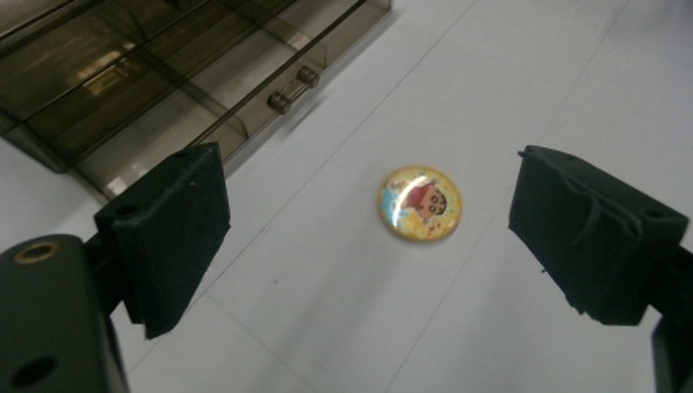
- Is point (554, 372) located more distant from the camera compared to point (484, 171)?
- nope
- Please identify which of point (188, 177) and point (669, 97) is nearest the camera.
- The closer one is point (188, 177).
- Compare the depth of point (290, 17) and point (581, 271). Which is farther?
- I think point (290, 17).
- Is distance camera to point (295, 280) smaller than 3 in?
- nope
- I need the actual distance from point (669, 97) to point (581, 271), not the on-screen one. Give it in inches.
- Close to 9.3 in.
